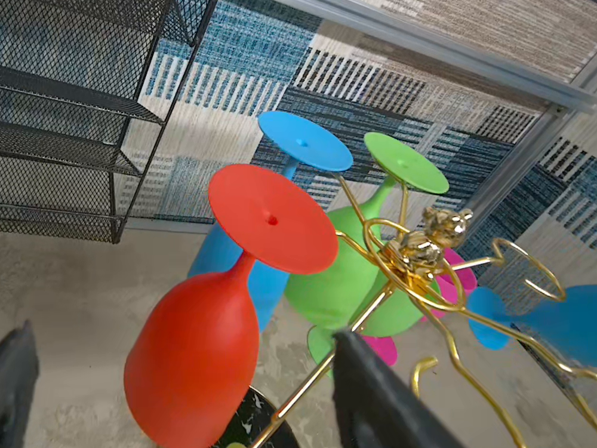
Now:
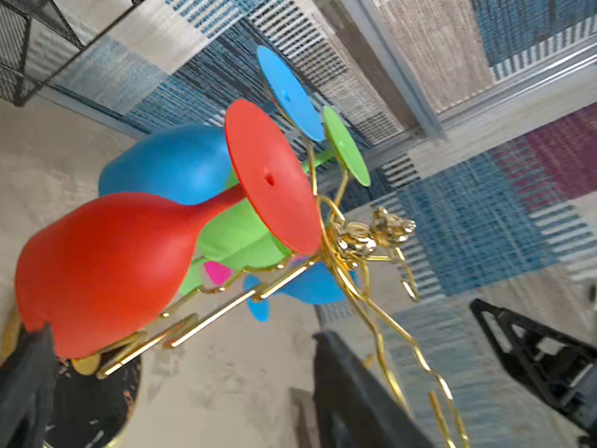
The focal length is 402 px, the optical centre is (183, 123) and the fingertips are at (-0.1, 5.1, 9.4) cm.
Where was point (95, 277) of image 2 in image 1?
[176, 362]
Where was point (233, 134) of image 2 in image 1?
[215, 195]
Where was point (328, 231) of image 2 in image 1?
[387, 251]
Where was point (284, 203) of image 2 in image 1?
[292, 236]
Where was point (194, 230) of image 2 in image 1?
[241, 291]
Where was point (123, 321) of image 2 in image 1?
[215, 396]
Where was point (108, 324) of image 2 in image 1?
[204, 405]
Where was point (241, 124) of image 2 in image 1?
[220, 184]
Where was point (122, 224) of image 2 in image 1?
[183, 310]
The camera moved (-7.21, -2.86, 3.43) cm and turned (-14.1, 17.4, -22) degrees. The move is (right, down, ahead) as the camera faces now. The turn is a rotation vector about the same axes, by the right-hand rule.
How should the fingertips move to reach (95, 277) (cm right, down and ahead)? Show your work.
Same point in image 1: (176, 362)
Lens distortion: small
Without the rotation = (176, 362) rotated by (14.1, -17.4, 22) degrees = (-12, 216)
Shift in x = -12 − 95 = -107 px
Pixels from centre = -12 − 183 = -195 px
Depth = (focal length × move right − pixels from centre × move ahead) ÷ shift = (402 × (-7.21) − (-195) × 3.43) ÷ (-107) = (-2898.42 − (-668.85)) ÷ (-107) = -2229.57 ÷ (-107) = 20.8 cm
Right of the camera ≈ -4.6 cm
Down from the camera ≈ 7.4 cm
From the fingertips = (right, down, depth) − fingertips = (-4.6, 7.4, 20.8) − (-0.1, 5.1, 9.4) = (-4.5, 2.3, 11.4) cm
Would the fingertips close on that exact spot? no
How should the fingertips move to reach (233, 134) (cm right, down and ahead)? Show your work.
Same point in image 1: (215, 195)
Lens distortion: small
Without the rotation = (215, 195) rotated by (14.1, -17.4, 22) degrees = (83, 81)
Shift in x = 83 − 233 = -150 px
Pixels from centre = 83 − 183 = -100 px
Depth = (focal length × move right − pixels from centre × move ahead) ÷ shift = (402 × (-7.21) − (-100) × 3.43) ÷ (-150) = (-2898.42 − (-343)) ÷ (-150) = -2555.42 ÷ (-150) = 17.0 cm
Right of the camera = (x − centre x) × depth ÷ focal length = (233 − 183) × 17.0 ÷ 402 = 2.1 cm
Down from the camera = (y − centre y) × depth ÷ focal length = (134 − 123) × 17.0 ÷ 402 = 0.5 cm
From the fingertips = (right, down, depth) − fingertips = (2.1, 0.5, 17.0) − (-0.1, 5.1, 9.4) = (2.2, -4.6, 7.6) cm
Would the fingertips close on that exact spot? no
